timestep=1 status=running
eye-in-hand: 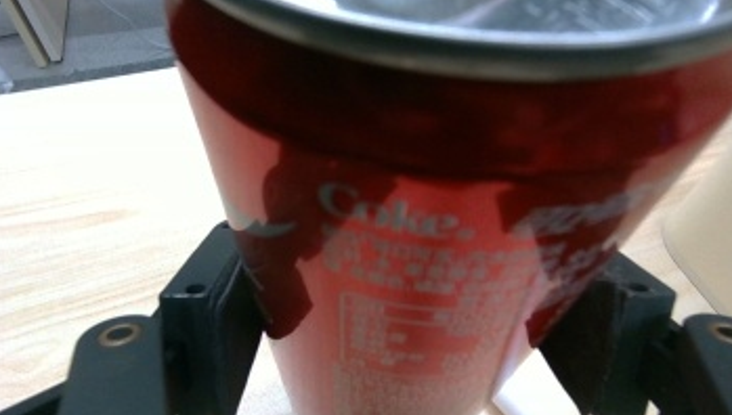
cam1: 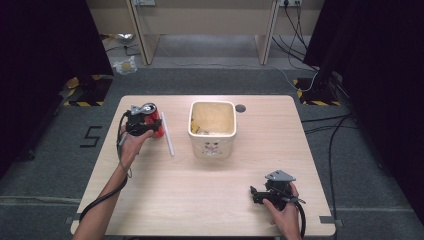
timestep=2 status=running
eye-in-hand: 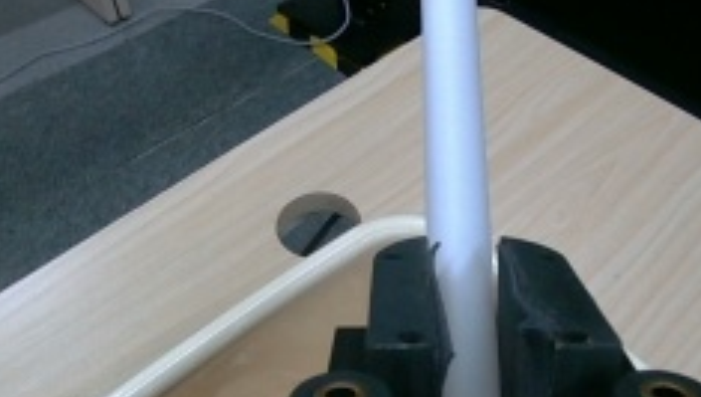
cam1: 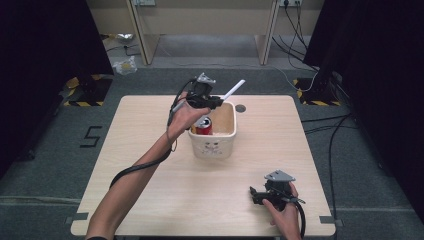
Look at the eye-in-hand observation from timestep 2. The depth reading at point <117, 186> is 128 cm.
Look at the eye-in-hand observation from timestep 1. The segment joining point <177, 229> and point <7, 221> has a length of 8 cm.
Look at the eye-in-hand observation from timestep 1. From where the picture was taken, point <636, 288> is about 7 cm away.
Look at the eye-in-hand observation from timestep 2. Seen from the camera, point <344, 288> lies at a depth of 19 cm.
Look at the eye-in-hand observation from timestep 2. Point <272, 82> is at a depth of 147 cm.
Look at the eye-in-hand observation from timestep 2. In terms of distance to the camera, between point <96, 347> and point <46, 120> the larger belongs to point <46, 120>.
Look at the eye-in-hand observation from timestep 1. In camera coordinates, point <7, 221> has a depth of 20 cm.
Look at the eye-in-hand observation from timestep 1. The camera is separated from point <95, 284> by 19 cm.
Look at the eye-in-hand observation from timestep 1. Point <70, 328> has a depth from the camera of 17 cm.
